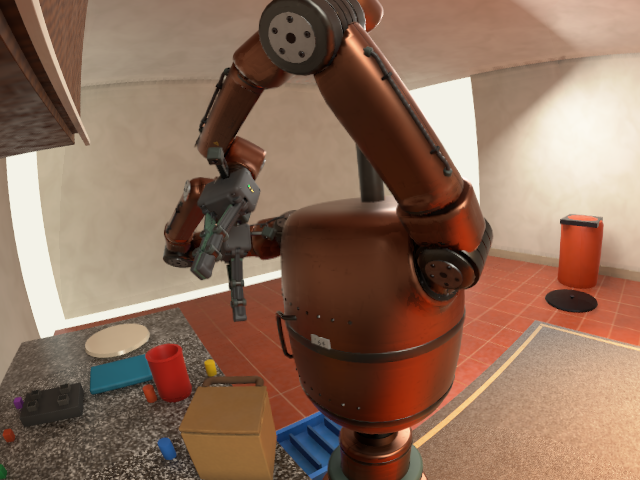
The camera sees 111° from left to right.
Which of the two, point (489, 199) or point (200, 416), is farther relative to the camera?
point (489, 199)

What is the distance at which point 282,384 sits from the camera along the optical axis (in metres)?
2.273

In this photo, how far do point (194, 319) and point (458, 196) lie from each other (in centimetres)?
365.2

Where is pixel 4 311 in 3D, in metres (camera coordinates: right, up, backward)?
(-1.913, -0.434, -1.330)

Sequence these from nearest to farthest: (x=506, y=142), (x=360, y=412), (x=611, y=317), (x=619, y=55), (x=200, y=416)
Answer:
(x=200, y=416), (x=360, y=412), (x=611, y=317), (x=619, y=55), (x=506, y=142)

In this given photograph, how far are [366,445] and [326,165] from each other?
5.186 meters

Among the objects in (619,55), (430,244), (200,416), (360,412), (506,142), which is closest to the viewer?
(430,244)

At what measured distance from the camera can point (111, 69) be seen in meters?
3.041

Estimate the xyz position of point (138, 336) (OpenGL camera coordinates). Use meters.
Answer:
(-0.660, -0.351, -1.048)

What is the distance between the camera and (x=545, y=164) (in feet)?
13.116

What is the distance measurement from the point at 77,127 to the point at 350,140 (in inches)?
215.75

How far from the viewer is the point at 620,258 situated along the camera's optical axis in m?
3.217

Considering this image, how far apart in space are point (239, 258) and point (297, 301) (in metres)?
0.151

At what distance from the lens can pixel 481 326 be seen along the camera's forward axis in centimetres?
280.0

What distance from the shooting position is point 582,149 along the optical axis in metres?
3.462

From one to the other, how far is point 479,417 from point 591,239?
2.864 m

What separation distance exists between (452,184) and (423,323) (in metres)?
0.257

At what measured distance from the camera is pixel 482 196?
5029 millimetres

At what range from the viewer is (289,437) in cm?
168.6

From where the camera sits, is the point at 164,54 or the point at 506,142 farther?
the point at 506,142

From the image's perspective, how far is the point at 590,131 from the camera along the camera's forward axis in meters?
3.297

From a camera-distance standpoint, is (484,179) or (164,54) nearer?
(164,54)

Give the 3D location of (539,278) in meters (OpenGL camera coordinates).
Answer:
(2.935, -0.515, -3.748)
